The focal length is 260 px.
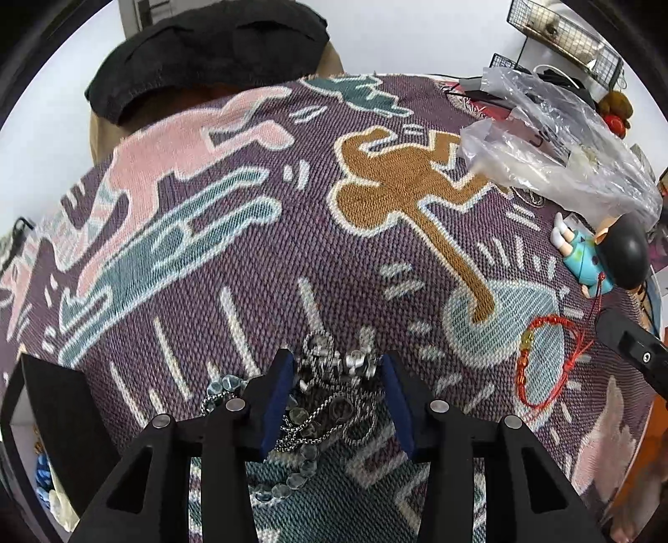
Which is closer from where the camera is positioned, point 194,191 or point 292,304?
point 292,304

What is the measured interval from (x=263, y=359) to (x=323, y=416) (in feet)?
0.14

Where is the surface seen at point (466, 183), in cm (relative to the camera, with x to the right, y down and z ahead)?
(11.3, -9.2, 18.7)

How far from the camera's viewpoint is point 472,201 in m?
0.18

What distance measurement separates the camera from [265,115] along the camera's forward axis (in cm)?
21.5

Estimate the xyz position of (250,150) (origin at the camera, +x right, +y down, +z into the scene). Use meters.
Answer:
(-0.074, -0.121, 0.191)

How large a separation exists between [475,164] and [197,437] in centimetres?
25.4

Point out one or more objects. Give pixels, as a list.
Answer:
- red bracelet (543, 359)
- doll (601, 255)
- open black box (46, 418)

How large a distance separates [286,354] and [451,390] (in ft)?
0.29

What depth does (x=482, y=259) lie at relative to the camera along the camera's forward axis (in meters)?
0.16

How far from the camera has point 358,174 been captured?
0.18 m

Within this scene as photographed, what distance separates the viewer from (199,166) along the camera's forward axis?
183 mm

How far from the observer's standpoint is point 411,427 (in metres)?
0.07

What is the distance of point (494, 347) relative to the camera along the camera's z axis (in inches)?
5.19

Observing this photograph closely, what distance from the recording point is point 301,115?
8.51 inches

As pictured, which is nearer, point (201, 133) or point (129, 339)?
point (129, 339)

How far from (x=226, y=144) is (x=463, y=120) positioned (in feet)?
0.92

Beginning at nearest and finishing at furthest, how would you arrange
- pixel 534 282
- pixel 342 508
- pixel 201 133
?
1. pixel 342 508
2. pixel 534 282
3. pixel 201 133
